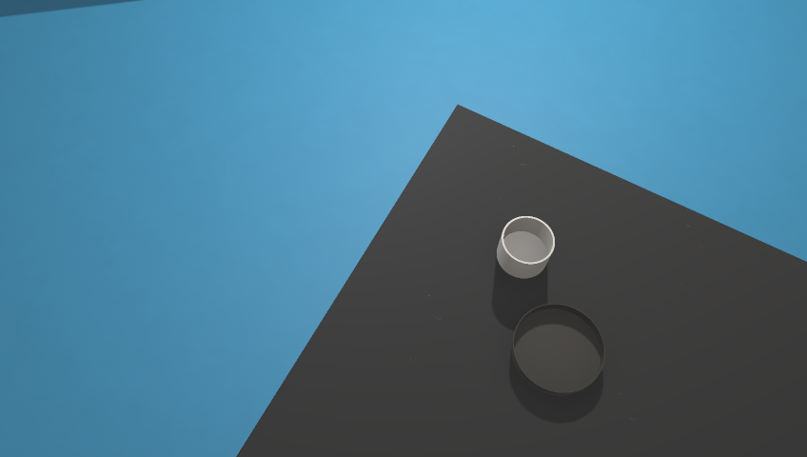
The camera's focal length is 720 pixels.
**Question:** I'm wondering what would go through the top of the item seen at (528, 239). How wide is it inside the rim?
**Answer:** 7.3 cm

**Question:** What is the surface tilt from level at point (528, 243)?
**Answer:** 0 degrees

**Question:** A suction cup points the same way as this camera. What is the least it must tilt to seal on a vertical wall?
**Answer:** 63 degrees

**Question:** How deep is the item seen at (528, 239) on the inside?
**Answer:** 4.5 cm

